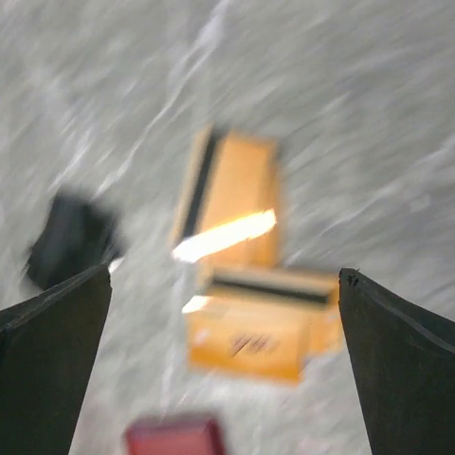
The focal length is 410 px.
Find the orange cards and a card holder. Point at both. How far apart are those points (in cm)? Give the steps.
Orange cards: at (254, 327), depth ≈ 29.2 cm
Card holder: at (173, 438), depth ≈ 30.4 cm
Gap across the image ≈ 10.4 cm
Depth gap = 30.4 - 29.2 = 1.2 cm
Distance = sqrt(gap across the image^2 + depth gap^2) = sqrt(10.4^2 + 1.2^2) = 10.5 cm
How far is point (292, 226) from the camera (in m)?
0.284
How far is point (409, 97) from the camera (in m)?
0.258
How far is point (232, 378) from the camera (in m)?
0.303
